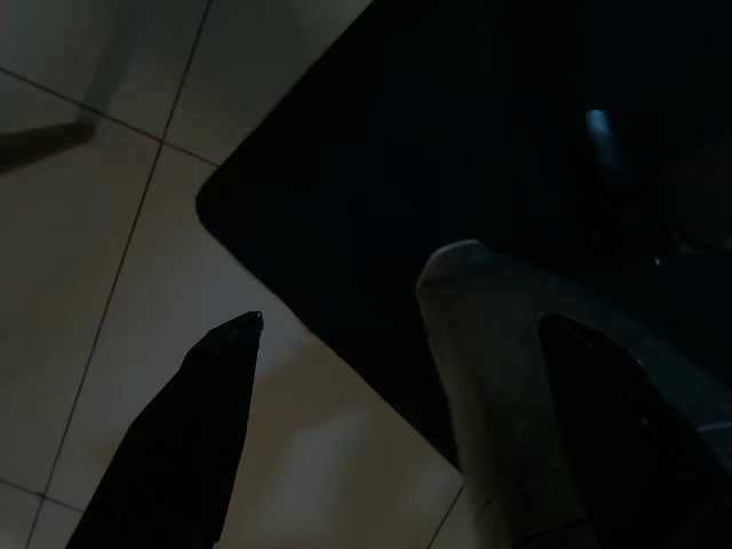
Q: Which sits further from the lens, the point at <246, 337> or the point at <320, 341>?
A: the point at <320, 341>
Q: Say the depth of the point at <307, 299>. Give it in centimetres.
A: 64.7 cm
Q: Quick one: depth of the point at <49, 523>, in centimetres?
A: 80.7 cm
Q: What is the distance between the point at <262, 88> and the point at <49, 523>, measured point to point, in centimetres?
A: 82.3 cm
